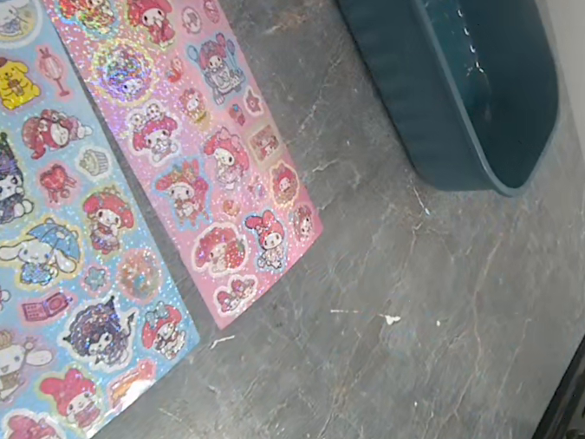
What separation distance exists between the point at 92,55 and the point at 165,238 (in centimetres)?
8.1

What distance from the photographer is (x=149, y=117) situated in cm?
27.5

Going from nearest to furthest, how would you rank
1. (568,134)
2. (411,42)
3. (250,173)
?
(250,173) → (411,42) → (568,134)

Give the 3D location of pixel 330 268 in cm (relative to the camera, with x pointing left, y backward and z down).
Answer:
(-2.5, -35.1, 2.7)

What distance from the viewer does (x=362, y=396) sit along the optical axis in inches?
14.22

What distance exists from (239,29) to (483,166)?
0.169 m

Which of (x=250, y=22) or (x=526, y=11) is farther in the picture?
(x=526, y=11)

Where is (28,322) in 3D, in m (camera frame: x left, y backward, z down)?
(0.096, -0.235, 0.035)

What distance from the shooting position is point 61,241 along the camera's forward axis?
9.64 inches

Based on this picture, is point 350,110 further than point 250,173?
Yes

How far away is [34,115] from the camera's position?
0.242 m

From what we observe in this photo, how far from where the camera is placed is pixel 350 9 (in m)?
0.361

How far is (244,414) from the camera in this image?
302 mm

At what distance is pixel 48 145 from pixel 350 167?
184mm

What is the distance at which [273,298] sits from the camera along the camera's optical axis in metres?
0.320

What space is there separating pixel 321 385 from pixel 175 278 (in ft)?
0.363

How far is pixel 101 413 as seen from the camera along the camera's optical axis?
250 millimetres

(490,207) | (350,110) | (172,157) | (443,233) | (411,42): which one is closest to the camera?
(172,157)

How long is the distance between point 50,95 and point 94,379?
10.8 centimetres

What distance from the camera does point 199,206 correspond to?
0.289 m

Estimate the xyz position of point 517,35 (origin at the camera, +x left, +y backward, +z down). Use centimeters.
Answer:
(-18.8, -45.5, -14.3)

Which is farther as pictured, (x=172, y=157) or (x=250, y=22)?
(x=250, y=22)

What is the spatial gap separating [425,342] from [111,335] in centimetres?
23.2
